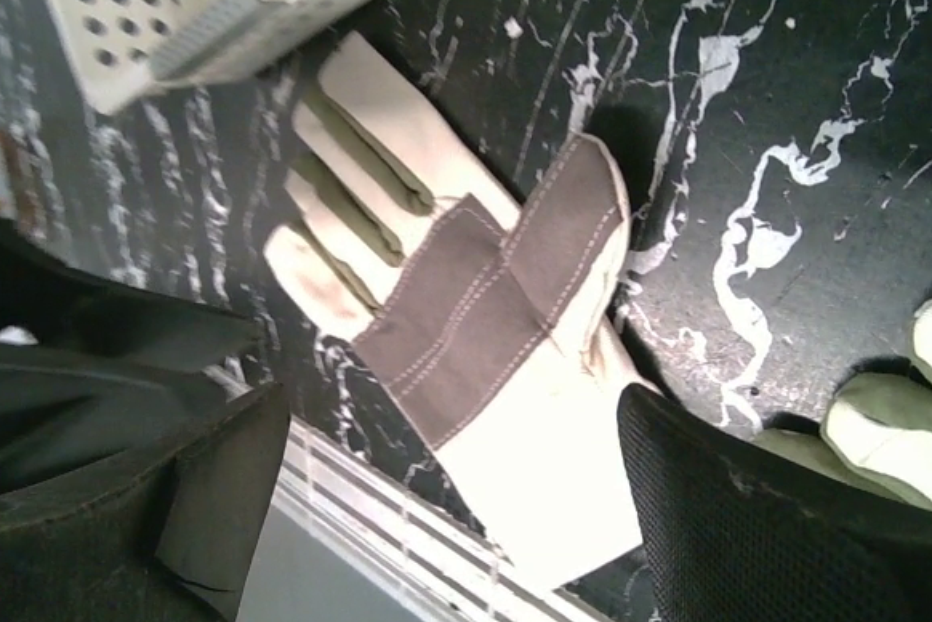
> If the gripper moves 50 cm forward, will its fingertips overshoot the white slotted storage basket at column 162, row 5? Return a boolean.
true
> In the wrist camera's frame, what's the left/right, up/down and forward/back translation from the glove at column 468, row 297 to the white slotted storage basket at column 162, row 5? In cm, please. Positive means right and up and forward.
[-15.6, +15.1, +4.0]
